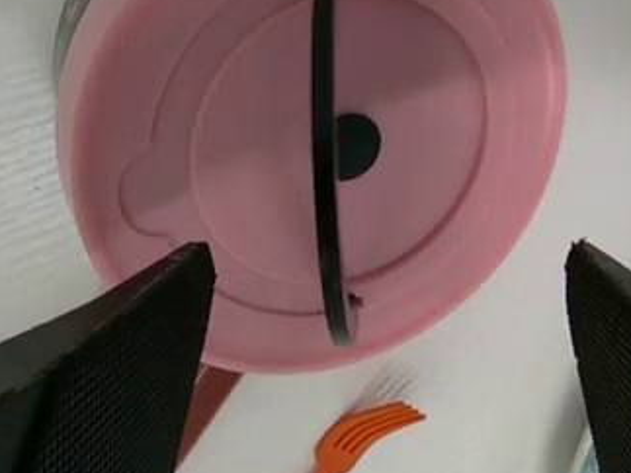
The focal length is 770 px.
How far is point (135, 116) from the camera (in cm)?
15.0
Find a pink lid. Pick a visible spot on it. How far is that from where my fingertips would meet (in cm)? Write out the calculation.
Where the fingertips would meet: pixel (383, 253), depth: about 14.9 cm
Pink lid: pixel (182, 128), depth: about 15.6 cm
Forward = object depth - fingertip depth = 15.6 - 14.9 = 0.7 cm
Right of the fingertips: about -4.1 cm
Down from the fingertips: about -2.4 cm
Straight-line distance = sqrt(forward^2 + right^2 + down^2) = sqrt(0.7^2 + (-4.1)^2 + (-2.4)^2) = 4.8 cm
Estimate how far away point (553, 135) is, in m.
0.203
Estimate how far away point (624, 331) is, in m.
0.112
